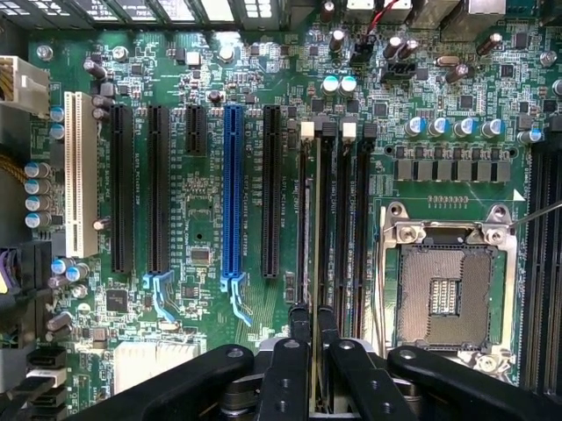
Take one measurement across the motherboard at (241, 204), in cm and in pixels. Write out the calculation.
Physical size ≈ 27.2 cm
Edge pixels: (26, 218), (530, 186)
Apparent size = sqrt((530 - 26)^2 + (218 - 186)^2) = 505 px
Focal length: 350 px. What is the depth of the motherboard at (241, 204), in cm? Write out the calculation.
Depth = focal length * physical size / apparent size = 350 * 27.2 / 505 = 18.9 cm
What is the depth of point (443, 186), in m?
0.185
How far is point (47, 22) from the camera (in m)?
0.180
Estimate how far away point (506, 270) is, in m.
0.186
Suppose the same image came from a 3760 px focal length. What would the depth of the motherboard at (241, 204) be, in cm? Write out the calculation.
Depth = focal length * physical size / apparent size = 3760 * 27.2 / 505 = 202.5 cm
